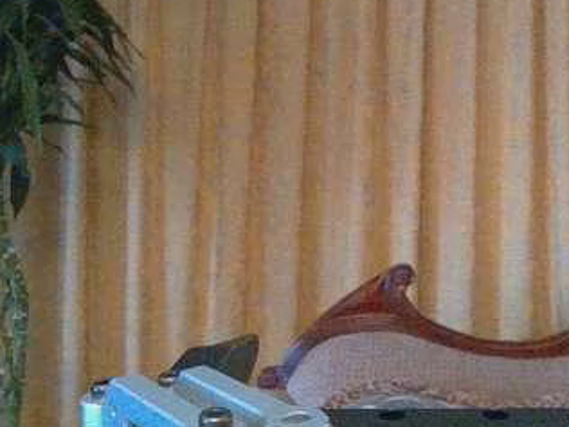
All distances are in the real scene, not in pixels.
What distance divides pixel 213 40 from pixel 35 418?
1.302 meters

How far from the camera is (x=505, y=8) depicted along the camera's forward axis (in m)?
2.138

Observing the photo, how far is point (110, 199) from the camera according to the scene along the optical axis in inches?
91.86

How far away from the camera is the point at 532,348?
166.1 cm

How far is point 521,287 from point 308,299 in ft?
2.219

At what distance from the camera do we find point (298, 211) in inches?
89.25

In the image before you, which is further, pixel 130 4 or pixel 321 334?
pixel 130 4

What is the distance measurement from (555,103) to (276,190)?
92.1cm

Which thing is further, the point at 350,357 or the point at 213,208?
the point at 213,208

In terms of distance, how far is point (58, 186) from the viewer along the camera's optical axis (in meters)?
2.346

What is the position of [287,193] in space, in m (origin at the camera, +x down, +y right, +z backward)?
(-0.064, 0.014, -2.268)

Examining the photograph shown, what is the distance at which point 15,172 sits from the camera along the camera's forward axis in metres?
1.870

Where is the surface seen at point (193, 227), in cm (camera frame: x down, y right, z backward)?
(4.4, -28.0, -231.9)

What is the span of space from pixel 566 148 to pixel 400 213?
1.832ft

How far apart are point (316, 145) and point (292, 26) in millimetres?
383

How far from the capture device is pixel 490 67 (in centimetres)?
215.3

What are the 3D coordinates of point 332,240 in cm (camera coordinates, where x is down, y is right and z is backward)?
(8.4, 15.4, -224.7)

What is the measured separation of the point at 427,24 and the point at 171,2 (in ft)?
2.654

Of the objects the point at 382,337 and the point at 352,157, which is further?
the point at 352,157

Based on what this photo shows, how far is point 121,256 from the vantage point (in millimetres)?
2329

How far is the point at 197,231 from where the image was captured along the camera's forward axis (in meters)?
2.319
